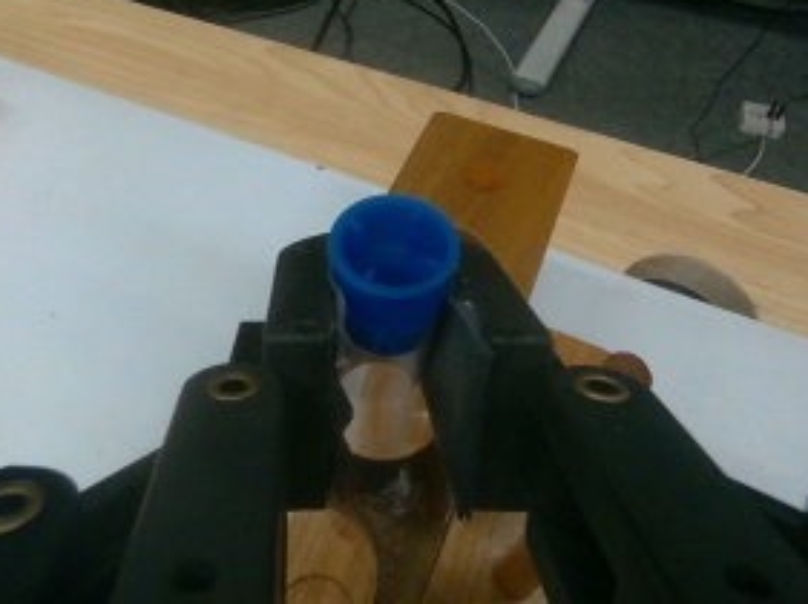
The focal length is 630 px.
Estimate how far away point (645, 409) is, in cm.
6.5
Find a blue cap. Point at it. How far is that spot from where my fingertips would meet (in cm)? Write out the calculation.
Where the fingertips would meet: pixel (367, 294), depth: about 11.2 cm
Blue cap: pixel (392, 240), depth: about 7.2 cm
Forward = object depth - fingertip depth = 7.2 - 11.2 = -4.0 cm
Right of the fingertips: about 0.0 cm
Down from the fingertips: about -0.9 cm
Straight-line distance = sqrt(forward^2 + right^2 + down^2) = sqrt((-4.0)^2 + 0.0^2 + (-0.9)^2) = 4.1 cm
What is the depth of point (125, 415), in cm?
19.7
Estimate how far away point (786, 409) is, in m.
0.192
